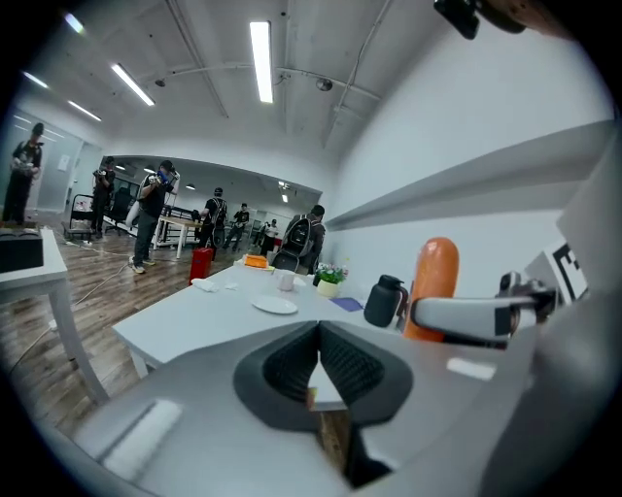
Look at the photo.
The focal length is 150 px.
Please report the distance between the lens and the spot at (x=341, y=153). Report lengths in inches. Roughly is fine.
113
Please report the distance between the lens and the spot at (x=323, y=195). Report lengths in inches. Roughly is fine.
115
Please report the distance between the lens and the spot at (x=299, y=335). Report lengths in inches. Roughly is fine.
3
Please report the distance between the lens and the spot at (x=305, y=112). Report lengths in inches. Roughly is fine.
81
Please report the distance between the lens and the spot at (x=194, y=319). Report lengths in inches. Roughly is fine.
12
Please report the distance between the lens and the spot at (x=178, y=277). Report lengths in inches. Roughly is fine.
68
